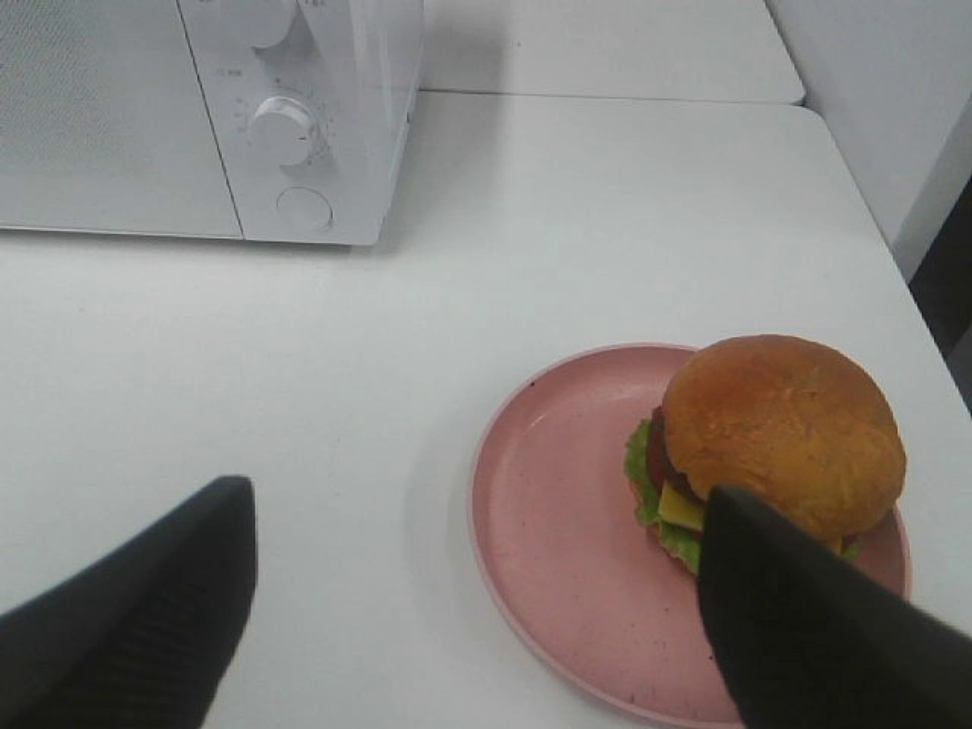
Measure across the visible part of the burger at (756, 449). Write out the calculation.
True size ≈ 12.1 cm
Opposite edges: (624, 463), (897, 436)
Apparent size = √((897 − 624)² + (463 − 436)²) = 274 px
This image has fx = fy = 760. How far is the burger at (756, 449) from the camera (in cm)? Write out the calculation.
Depth = focal length × true size / apparent size = 760 × 12.1 / 274 = 33.6 cm
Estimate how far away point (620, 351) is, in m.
0.43
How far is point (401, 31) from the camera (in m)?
0.56
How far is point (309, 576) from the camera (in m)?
0.36
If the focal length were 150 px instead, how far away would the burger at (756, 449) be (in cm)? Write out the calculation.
Depth = focal length × true size / apparent size = 150 × 12.1 / 274 = 6.6 cm
